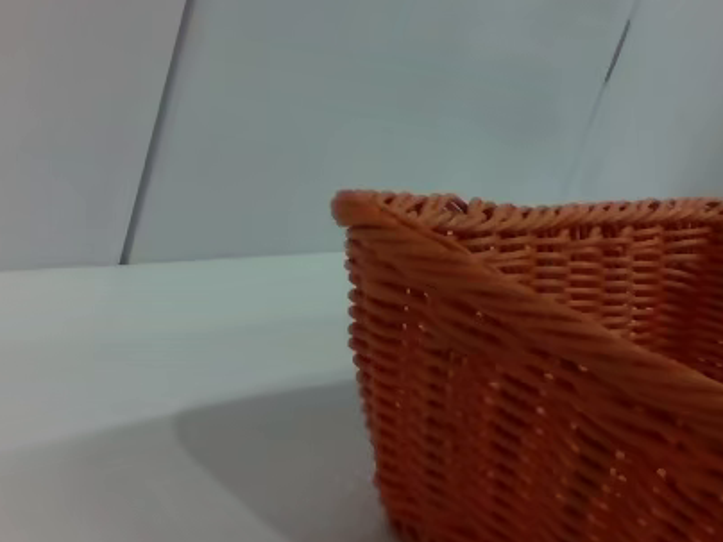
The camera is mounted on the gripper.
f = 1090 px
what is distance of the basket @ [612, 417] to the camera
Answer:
Approx. 31.4cm
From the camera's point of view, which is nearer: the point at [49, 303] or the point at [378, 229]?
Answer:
The point at [378, 229]
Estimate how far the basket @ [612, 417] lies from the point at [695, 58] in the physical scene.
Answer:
Approx. 62.3cm
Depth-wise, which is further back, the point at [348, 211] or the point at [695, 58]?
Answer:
The point at [695, 58]
